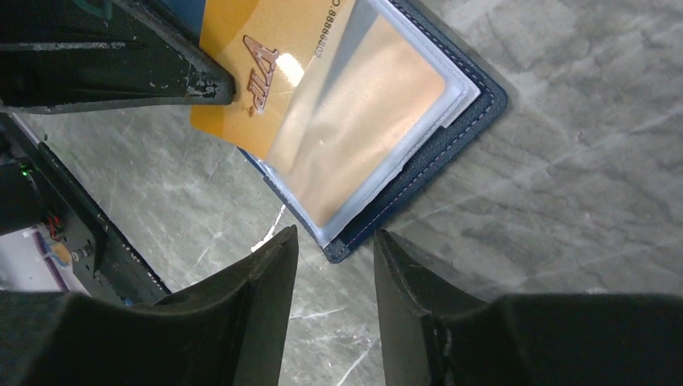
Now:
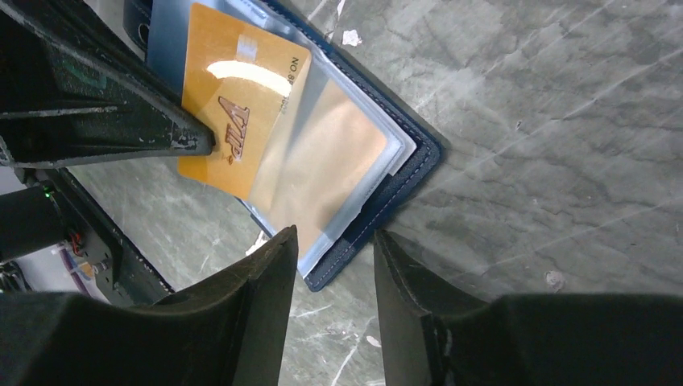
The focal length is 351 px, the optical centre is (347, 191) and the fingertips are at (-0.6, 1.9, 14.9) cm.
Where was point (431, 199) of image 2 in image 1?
[470, 206]
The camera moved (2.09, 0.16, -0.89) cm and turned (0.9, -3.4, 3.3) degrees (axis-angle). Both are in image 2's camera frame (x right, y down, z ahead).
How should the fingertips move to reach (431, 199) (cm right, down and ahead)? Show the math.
In image 1: (470, 206)
Lens distortion: small
Corrected for the turn = (470, 206) rotated by (-0.9, 3.4, -3.3) degrees = (495, 204)
Disparity in x = 495 − 431 = 64 px
Pixels from centre = 495 − 347 = 148 px
Depth = (focal length × move right − pixels from centre × move ahead) / disparity = (351 × 2.09 − 148 × (-0.89)) / 64 = (733.59 − (-131.72)) / 64 = 865.31 / 64 = 13.5 cm
Right of the camera = (x − centre x) × depth / focal length = (431 − 347) × 13.5 / 351 = 3.2 cm
Down from the camera = (y − centre y) × depth / focal length = (199 − 191) × 13.5 / 351 = 0.3 cm
From the fingertips = (right, down, depth) − fingertips = (3.2, 0.3, 13.5) − (-0.6, 1.9, 14.9) = (3.8, -1.6, -1.4) cm
Between the fingers? no
